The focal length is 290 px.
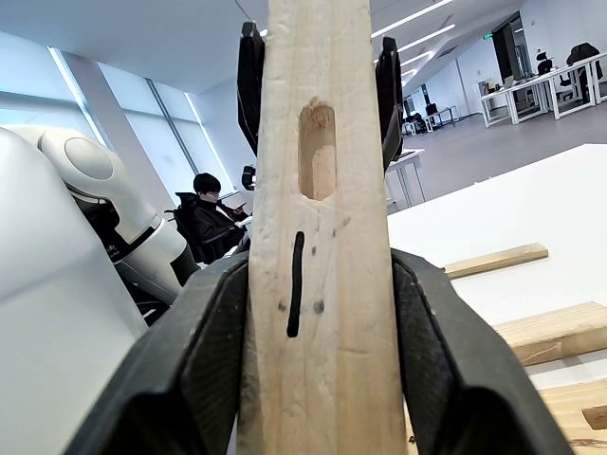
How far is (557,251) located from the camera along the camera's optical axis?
0.349m

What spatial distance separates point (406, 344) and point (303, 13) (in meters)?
0.125

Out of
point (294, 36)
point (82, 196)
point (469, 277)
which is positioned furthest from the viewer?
point (469, 277)

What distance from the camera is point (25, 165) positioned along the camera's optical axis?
20.8 centimetres

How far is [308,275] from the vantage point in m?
0.079

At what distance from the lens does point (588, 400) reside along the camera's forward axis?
0.537ft

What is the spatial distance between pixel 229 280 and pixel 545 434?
0.066 metres

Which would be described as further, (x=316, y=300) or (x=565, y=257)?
(x=565, y=257)

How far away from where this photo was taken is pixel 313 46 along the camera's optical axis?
4.20 inches

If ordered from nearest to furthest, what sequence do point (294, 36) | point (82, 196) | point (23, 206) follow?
point (294, 36) < point (23, 206) < point (82, 196)

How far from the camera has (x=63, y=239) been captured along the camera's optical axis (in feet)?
0.676

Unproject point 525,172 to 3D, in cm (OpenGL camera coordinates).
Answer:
(47.6, 15.3, -64.8)

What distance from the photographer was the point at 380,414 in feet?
0.228

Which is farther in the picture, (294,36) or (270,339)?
(294,36)

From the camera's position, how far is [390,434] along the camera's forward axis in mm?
69

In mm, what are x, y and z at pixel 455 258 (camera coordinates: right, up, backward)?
(213, -26, -433)

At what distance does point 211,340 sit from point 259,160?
5.9 centimetres

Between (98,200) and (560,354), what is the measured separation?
16.36 inches

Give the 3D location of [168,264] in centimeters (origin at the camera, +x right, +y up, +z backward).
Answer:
(-16.9, -2.8, -33.4)

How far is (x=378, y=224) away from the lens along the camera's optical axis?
84 millimetres

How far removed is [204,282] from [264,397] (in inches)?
1.29

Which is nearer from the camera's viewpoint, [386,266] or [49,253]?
[386,266]
